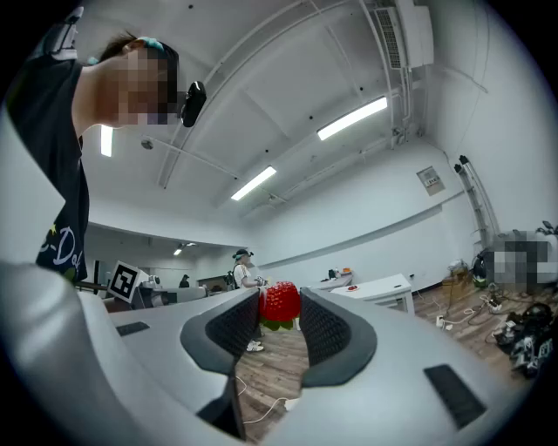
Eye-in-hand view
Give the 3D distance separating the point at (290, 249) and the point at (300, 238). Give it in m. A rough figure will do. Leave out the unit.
0.4

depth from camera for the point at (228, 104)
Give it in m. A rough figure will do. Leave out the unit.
1.6

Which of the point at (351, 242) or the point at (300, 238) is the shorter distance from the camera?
point at (351, 242)

